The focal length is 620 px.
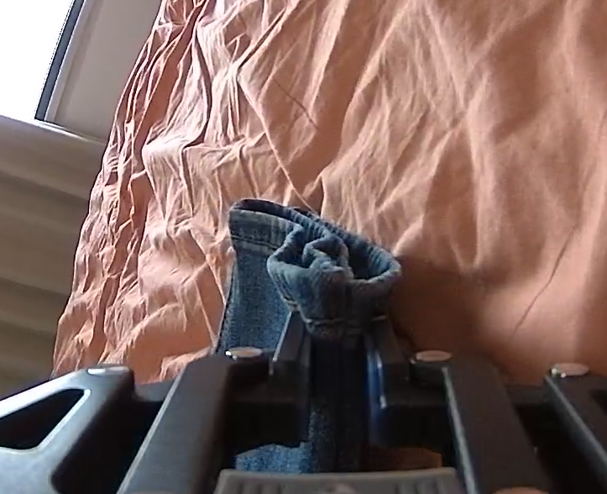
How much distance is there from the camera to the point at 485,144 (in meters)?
0.18

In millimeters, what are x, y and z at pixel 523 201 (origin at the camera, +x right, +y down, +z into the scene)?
(58, -11, 162)

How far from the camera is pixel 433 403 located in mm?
91

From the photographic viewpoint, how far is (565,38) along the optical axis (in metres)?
0.16

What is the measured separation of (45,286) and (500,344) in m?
1.72

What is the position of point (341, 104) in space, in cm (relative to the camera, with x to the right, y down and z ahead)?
(1.7, -6.5, 28.5)

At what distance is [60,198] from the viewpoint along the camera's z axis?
5.361 ft

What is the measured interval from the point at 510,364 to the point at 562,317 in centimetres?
2.0

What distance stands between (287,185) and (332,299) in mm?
197

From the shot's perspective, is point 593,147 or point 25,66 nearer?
point 593,147

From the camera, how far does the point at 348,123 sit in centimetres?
27.3

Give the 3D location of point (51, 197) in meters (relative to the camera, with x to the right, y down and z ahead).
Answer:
(-0.685, -0.122, 1.625)

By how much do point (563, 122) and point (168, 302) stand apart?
344 millimetres

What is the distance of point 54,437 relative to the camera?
6.9 cm

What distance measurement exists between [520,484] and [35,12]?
6.425 ft

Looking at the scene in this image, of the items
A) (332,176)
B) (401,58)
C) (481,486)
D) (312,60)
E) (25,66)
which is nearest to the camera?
(481,486)

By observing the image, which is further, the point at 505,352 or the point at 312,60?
the point at 312,60

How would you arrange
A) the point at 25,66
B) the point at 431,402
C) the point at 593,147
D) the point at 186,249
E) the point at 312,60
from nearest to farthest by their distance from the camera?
1. the point at 431,402
2. the point at 593,147
3. the point at 312,60
4. the point at 186,249
5. the point at 25,66

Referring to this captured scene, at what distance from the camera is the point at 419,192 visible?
0.21 m

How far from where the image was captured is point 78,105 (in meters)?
1.71

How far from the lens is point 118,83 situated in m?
1.72

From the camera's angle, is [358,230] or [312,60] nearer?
[358,230]

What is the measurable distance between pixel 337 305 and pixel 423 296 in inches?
2.94
